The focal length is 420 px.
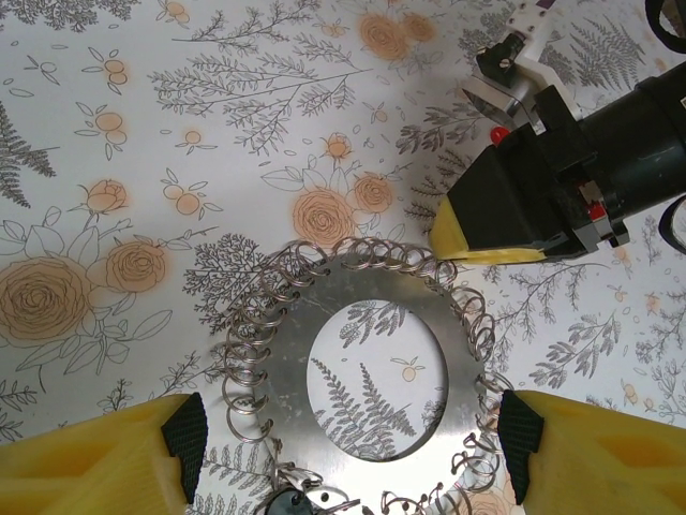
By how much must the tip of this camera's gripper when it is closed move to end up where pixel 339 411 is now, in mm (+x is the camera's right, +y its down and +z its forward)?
(-6, 46, 126)

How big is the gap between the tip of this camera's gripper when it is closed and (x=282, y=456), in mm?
128

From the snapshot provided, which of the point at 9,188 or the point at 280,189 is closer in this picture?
the point at 9,188

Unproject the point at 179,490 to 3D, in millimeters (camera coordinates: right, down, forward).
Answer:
(-33, 45, 81)

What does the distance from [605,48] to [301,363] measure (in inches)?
19.26

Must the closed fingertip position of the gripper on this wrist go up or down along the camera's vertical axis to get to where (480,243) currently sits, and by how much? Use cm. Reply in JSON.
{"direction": "up", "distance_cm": 4.2}

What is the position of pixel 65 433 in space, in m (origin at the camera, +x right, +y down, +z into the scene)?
(-0.049, 0.031, 0.072)

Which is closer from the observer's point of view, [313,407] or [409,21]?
[313,407]

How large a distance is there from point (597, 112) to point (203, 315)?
22.5 centimetres

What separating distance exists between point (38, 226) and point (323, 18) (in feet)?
0.780

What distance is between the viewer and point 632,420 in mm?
74

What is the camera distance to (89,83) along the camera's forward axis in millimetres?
226

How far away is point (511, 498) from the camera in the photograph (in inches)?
9.48

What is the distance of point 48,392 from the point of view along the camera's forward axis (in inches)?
6.92

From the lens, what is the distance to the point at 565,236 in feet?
0.696

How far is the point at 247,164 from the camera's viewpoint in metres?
0.246

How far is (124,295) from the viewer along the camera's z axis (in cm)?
19.9

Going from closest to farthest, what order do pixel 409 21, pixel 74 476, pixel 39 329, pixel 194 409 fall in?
pixel 74 476, pixel 194 409, pixel 39 329, pixel 409 21

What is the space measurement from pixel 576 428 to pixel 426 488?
0.586 ft

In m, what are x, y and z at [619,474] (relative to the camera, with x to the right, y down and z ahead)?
(0.039, 0.031, 0.059)

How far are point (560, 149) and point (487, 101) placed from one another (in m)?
0.081

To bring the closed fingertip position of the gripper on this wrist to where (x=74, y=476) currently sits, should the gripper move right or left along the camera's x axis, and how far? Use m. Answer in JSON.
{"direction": "left", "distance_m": 0.043}

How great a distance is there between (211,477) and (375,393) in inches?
3.61

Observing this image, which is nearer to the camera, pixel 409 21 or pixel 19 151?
pixel 19 151

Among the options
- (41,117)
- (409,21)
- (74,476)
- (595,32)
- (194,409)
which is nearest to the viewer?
(74,476)

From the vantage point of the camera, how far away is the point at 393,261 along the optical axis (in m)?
0.262

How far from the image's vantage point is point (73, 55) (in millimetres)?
228
